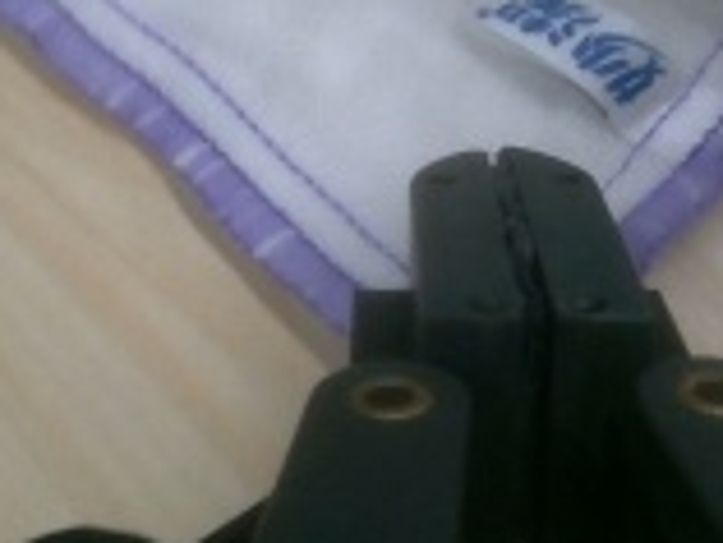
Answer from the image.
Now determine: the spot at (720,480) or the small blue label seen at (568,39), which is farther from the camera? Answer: the small blue label seen at (568,39)
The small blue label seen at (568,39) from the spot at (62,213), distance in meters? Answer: 0.065 meters
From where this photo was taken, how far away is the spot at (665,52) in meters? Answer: 0.109 meters
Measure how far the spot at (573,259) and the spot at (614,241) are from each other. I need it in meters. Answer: 0.005 meters
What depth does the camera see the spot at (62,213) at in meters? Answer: 0.125 meters
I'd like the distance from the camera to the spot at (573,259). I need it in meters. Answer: 0.083 meters
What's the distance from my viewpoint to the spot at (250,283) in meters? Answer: 0.122 meters
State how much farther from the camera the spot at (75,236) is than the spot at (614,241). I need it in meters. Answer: 0.039 meters
